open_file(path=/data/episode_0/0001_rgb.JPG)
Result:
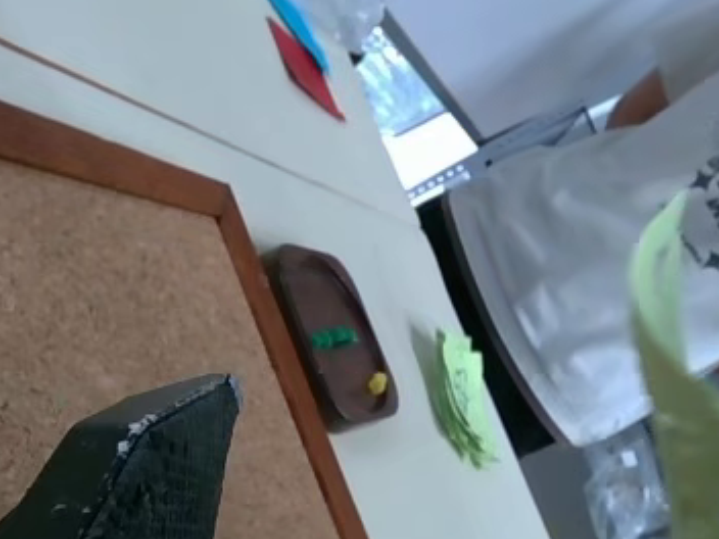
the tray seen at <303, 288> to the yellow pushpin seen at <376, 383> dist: 6.1 cm
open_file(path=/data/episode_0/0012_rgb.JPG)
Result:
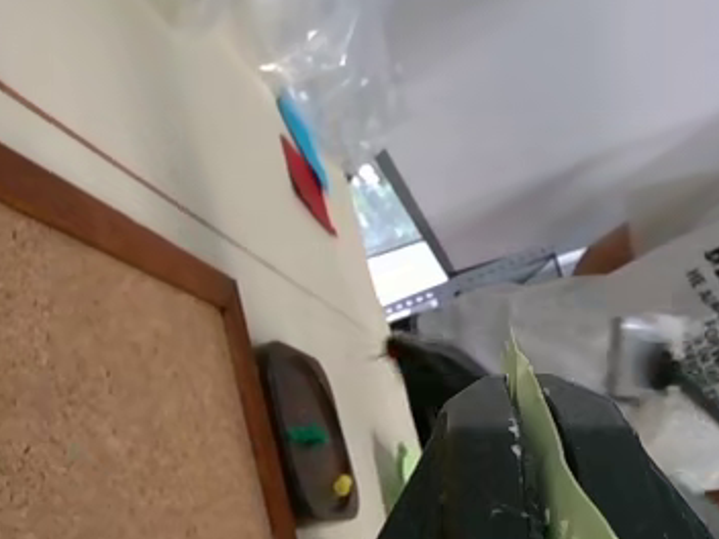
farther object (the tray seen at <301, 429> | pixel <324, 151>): pixel <324, 151>
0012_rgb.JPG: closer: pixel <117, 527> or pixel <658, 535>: pixel <658, 535>
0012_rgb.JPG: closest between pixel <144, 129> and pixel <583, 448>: pixel <583, 448>
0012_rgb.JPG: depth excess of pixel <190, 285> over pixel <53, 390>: 10.6 cm
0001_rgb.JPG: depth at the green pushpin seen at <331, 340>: 36.5 cm
